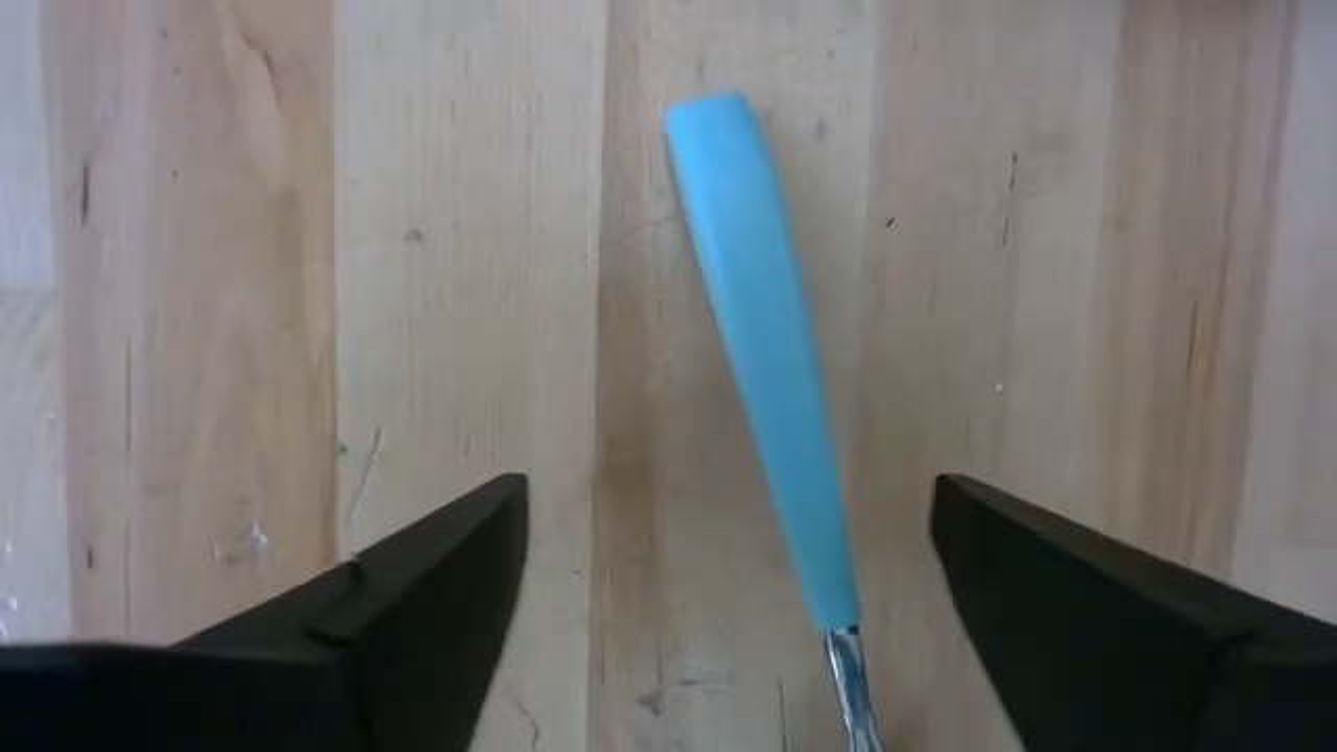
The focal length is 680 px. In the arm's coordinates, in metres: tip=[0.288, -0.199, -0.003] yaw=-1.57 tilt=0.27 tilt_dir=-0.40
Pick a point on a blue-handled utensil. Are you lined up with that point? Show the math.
Blue-handled utensil: at (771, 397)
Where the gripper would land: (726, 485)
Offset right in the image ≈ 0.005 m
Offset up in the image ≈ 0.018 m
Image right, in the arm's axes = (cos(yaw), sin(yaw)) = (cos(-1.57), sin(-1.57)) = (0.001, -1.000)
Image up, in the arm's axes = (-sin(yaw), cos(yaw)) = (1.000, 0.001)
Move = offset right × image right + offset up × image up = 0.005 × (0.001, -1.000) + 0.018 × (1.000, 0.001) = (0.018, -0.005) m
Goal = tip + move = (0.288, -0.199) + (0.018, -0.005) = (0.306, -0.204) m
Distance to move = √(0.018² + (-0.005)²) = 0.019 m
Lined up (within 0.02 m)? 0.019 < 0.02, so yes
